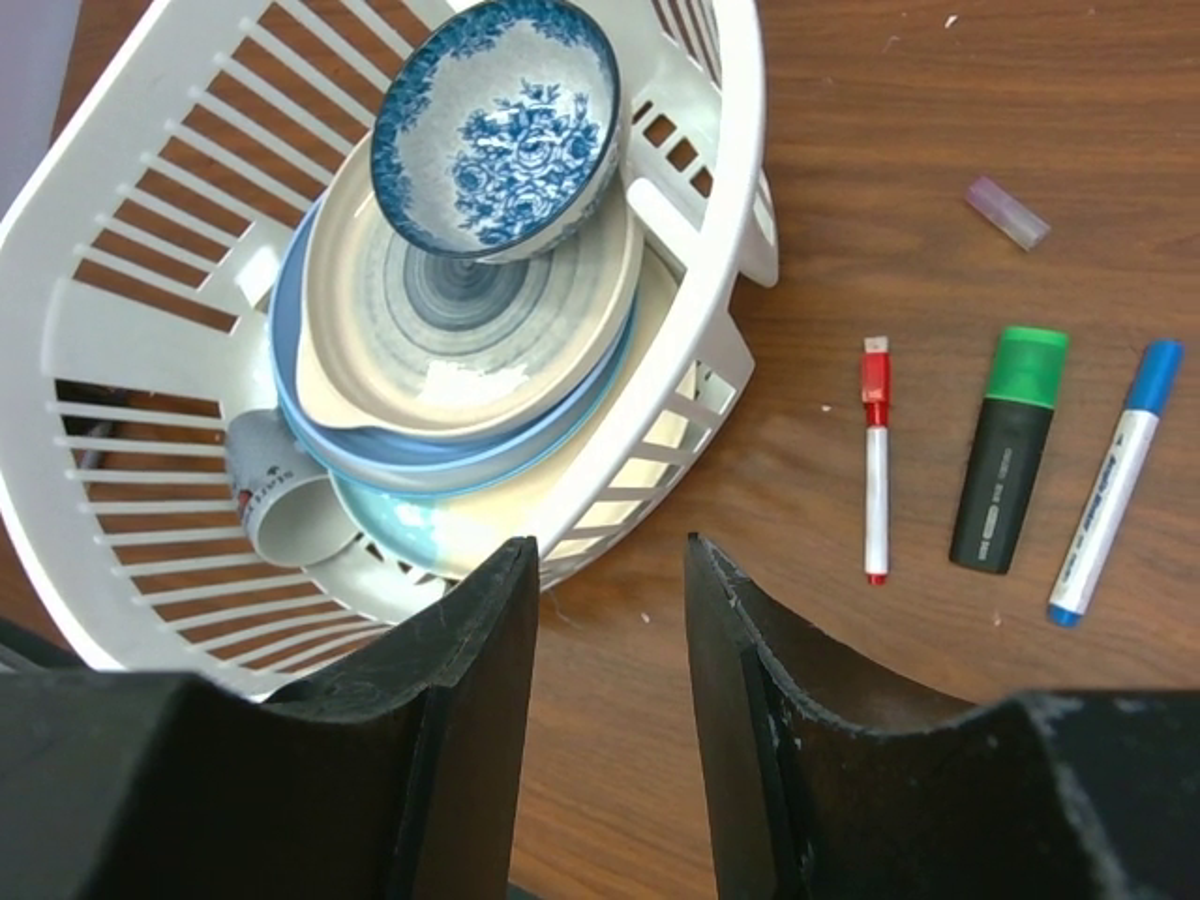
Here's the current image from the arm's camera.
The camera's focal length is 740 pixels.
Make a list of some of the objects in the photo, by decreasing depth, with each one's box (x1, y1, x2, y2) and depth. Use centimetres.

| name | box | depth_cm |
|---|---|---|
| white plastic basket | [0, 0, 778, 696] | 43.9 |
| white mug | [225, 409, 358, 566] | 41.3 |
| white ceramic plate | [296, 141, 643, 441] | 37.8 |
| white ceramic plate | [334, 253, 686, 578] | 36.9 |
| blue floral bowl | [371, 0, 621, 262] | 35.6 |
| blue plate | [268, 206, 634, 497] | 35.0 |
| red marker | [862, 338, 891, 585] | 33.5 |
| pink translucent plastic cap | [966, 176, 1050, 251] | 33.1 |
| green black highlighter | [949, 326, 1069, 574] | 30.8 |
| blue white marker | [1048, 341, 1183, 626] | 29.6 |

